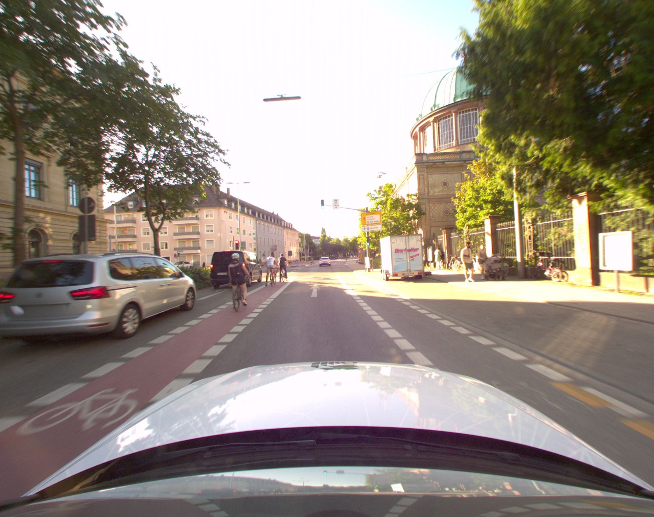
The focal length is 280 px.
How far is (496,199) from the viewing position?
20.1 m

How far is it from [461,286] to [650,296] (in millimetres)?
5636

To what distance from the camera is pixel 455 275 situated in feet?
53.7

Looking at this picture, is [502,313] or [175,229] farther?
[175,229]

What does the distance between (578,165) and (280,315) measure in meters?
9.71

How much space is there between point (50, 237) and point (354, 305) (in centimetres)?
2486

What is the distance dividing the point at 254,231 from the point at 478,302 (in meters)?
63.0

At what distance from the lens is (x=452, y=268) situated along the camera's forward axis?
804 inches

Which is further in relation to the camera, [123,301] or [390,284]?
[390,284]

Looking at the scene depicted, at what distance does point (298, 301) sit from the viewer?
10110mm

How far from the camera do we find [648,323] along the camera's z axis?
548 cm

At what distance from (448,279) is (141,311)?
13897mm

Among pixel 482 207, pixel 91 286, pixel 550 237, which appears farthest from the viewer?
pixel 482 207

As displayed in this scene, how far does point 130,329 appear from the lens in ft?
18.9

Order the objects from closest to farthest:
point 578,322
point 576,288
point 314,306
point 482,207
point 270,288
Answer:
1. point 578,322
2. point 314,306
3. point 576,288
4. point 270,288
5. point 482,207

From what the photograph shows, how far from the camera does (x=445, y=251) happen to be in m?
21.2

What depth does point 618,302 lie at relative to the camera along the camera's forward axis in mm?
7230

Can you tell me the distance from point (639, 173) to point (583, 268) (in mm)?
3357

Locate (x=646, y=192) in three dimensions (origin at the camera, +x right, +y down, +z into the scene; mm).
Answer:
(8878, -1797, 7700)

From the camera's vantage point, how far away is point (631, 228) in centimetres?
849

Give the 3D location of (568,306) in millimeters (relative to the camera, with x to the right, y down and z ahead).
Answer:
(6242, 1211, 7256)

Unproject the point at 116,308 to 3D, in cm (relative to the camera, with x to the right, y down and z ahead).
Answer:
(-390, 91, 530)
